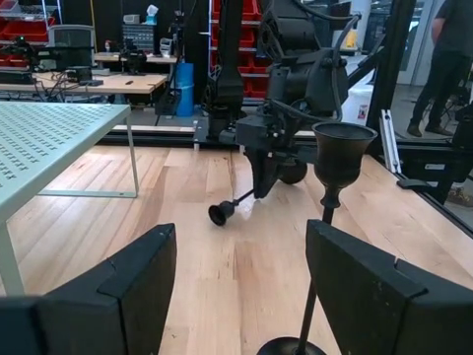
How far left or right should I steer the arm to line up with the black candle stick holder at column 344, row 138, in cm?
5.3 cm right
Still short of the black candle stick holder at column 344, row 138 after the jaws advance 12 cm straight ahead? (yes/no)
No
